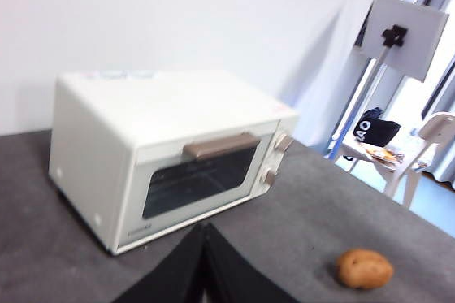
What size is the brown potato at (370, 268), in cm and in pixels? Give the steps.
True size ≈ 9.0 cm
Opposite edges: (337, 268), (393, 268)
Size in the image = 393 − 337 = 56 px
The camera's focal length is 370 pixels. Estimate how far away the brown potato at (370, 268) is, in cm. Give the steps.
Depth = focal length × true size / size in the image = 370 × 9.0 / 56 = 59.5 cm
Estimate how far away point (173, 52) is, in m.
0.910
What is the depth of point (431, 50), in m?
1.119
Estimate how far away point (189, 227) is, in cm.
64.4
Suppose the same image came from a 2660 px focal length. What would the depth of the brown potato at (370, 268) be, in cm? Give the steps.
Depth = focal length × true size / size in the image = 2660 × 9.0 / 56 = 427.5 cm
